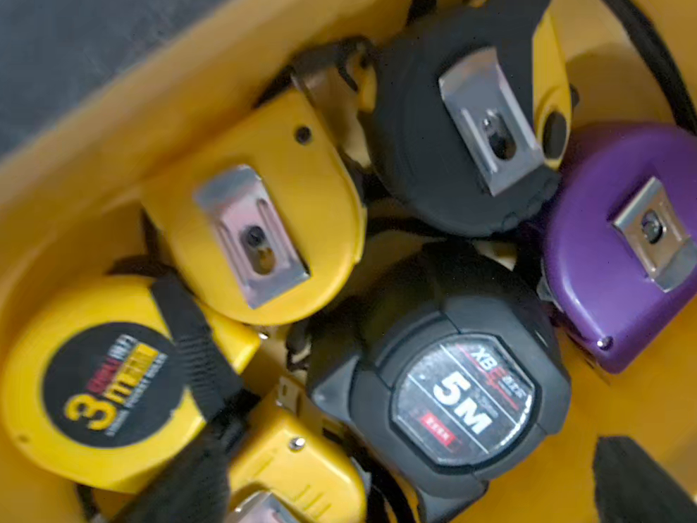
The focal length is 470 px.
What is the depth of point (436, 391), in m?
0.134
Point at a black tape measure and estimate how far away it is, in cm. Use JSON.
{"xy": [434, 365], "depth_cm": 13.3}
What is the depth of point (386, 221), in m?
0.153
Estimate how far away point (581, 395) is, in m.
0.177
